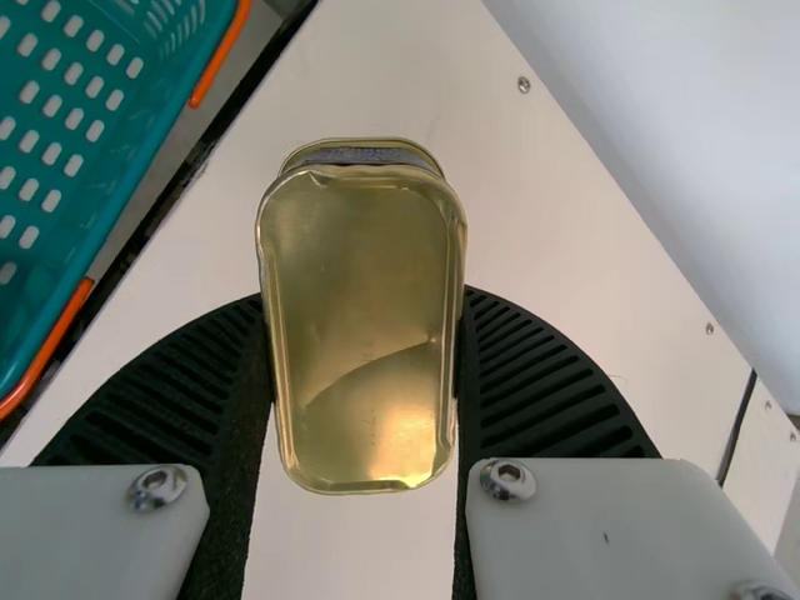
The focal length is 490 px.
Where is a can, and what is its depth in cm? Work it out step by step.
Location: (363, 224)
Opposite edges: (265, 316), (459, 316)
Apparent span = 459 - 265 = 194 px
Real span: about 4.5 cm
Distance from the camera = focal length * real span / apparent span = 490 * 4.5 / 194 = 11.4 cm
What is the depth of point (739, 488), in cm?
70.4
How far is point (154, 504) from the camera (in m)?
0.065
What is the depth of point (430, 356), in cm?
11.9
